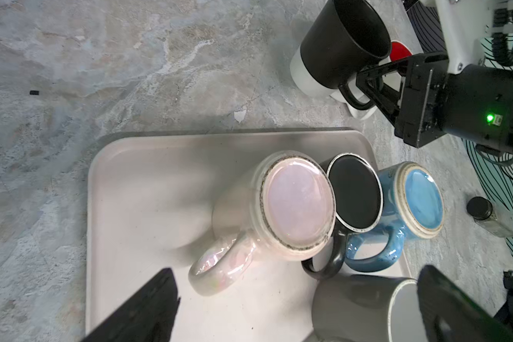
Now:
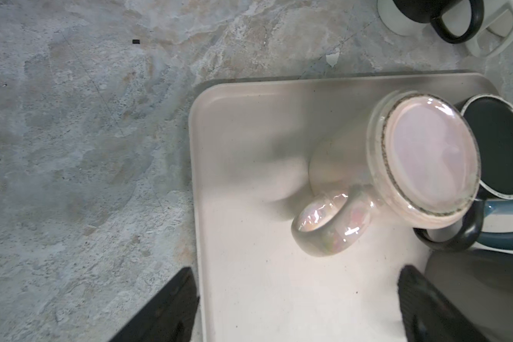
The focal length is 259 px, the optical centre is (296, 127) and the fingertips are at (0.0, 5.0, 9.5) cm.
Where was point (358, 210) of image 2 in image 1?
[243, 251]
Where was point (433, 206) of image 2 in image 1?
[298, 243]
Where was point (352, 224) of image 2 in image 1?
[237, 263]
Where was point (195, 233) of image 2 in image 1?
[85, 289]
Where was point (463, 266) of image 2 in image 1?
[345, 291]
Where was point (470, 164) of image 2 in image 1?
[327, 208]
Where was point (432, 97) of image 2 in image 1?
[302, 157]
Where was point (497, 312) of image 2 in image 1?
[357, 325]
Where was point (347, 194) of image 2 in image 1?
[236, 238]
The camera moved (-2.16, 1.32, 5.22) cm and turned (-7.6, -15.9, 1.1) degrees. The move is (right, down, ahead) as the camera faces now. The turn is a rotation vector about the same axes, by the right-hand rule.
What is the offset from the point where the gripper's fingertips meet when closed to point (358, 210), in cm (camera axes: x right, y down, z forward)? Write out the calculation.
In image 1: (243, 251)
Lens distortion: small
Without the rotation = (243, 251) rotated by (7.6, 15.9, -1.1) degrees = (318, 210)
Parallax in x = 318 - 358 = -40 px
Pixels from centre = 318 - 296 = 22 px
Depth = (focal length × move right - pixels from centre × move ahead) / parallax = (259 × (-2.16) - 22 × 5.22) / (-40) = (-559.44 - 114.84) / (-40) = -674.28 / (-40) = 16.9 cm
Right of the camera ≈ 4.0 cm
Down from the camera ≈ 5.0 cm
From the fingertips = (right, down, depth) - fingertips = (4.0, 5.0, 16.9) - (0.0, 5.0, 9.5) = (4.0, 0.0, 7.4) cm
Between the fingers? no
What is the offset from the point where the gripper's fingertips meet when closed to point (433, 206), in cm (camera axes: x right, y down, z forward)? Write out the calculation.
In image 1: (298, 243)
Lens distortion: small
Without the rotation = (298, 243) rotated by (7.6, 15.9, -1.1) degrees = (372, 207)
Parallax in x = 372 - 433 = -61 px
Pixels from centre = 372 - 296 = 76 px
Depth = (focal length × move right - pixels from centre × move ahead) / parallax = (259 × (-2.16) - 76 × 5.22) / (-61) = (-559.44 - 396.72) / (-61) = -956.16 / (-61) = 15.7 cm
Right of the camera ≈ 8.3 cm
Down from the camera ≈ 4.4 cm
From the fingertips = (right, down, depth) - fingertips = (8.3, 4.4, 15.7) - (0.0, 5.0, 9.5) = (8.3, -0.6, 6.2) cm
Between the fingers? no
